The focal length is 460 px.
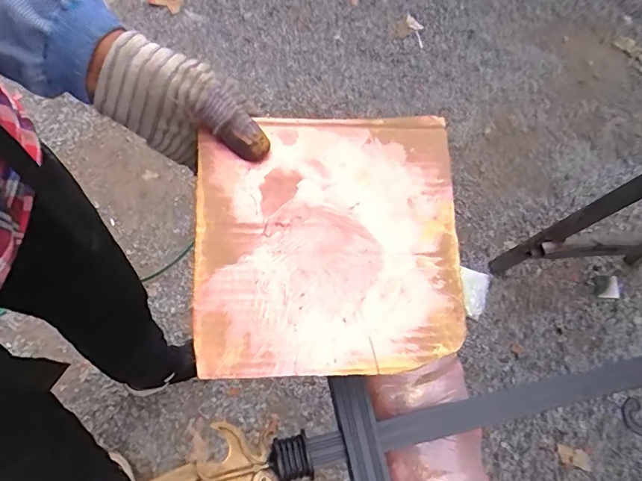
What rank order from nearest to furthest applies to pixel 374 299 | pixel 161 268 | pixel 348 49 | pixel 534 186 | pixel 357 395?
1. pixel 374 299
2. pixel 357 395
3. pixel 161 268
4. pixel 534 186
5. pixel 348 49

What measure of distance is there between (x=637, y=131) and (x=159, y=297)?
1.529 m

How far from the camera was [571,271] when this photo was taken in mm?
1154

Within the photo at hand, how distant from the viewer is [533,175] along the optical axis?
4.136ft

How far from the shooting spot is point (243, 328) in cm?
28.7

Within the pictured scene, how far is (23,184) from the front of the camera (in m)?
0.413

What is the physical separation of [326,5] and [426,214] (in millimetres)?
1489

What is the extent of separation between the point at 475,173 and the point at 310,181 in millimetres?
1039

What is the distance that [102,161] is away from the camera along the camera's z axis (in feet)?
4.021

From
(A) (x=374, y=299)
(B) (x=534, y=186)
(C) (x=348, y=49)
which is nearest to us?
(A) (x=374, y=299)

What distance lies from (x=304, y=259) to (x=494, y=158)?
1.153 metres

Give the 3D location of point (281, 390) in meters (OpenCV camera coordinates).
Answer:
(-0.087, 0.334, 1.016)

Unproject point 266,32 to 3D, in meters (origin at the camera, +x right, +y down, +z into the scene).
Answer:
(-0.178, -0.674, 1.482)

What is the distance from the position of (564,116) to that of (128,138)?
132.4 cm

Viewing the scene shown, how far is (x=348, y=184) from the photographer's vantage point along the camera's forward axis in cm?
32.1

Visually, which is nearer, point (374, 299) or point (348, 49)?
point (374, 299)

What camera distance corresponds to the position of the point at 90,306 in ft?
2.027

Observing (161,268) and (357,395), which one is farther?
(161,268)

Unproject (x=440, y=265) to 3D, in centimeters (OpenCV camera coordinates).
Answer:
(8.3, 1.7, 31.6)

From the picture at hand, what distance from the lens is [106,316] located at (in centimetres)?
65.7

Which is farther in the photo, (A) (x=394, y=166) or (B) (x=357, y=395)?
(B) (x=357, y=395)

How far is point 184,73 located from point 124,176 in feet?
3.294

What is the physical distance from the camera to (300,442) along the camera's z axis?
0.385m
